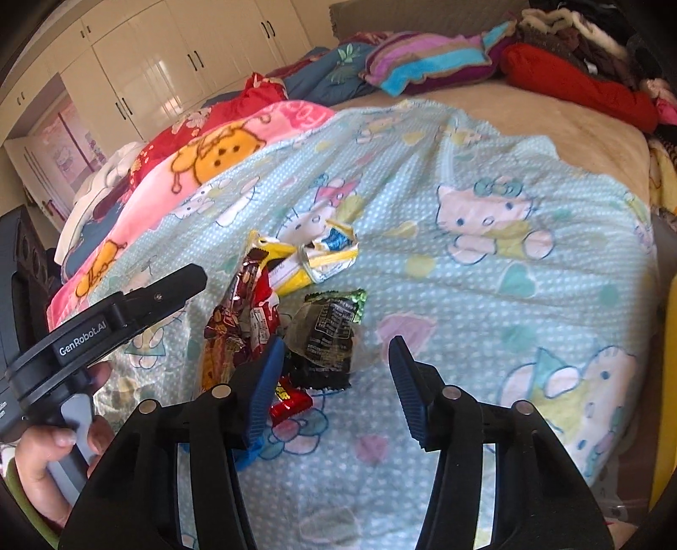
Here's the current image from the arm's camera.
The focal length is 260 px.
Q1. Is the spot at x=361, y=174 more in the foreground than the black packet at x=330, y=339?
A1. Nope

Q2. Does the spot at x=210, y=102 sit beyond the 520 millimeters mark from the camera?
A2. Yep

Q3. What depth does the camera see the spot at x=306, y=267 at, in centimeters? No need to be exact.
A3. I'd estimate 19 centimeters.

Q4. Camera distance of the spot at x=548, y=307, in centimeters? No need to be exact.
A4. Close to 12 centimeters.

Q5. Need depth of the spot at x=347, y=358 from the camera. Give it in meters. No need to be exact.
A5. Its depth is about 0.14 meters.

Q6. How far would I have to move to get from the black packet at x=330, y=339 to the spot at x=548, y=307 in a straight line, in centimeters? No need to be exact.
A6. roughly 14 centimeters

